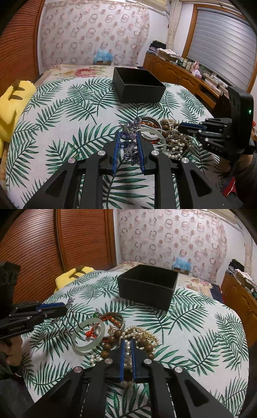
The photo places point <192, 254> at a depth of 1.30 m.
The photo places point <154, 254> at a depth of 1.69 m.
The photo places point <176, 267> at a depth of 1.54 m.
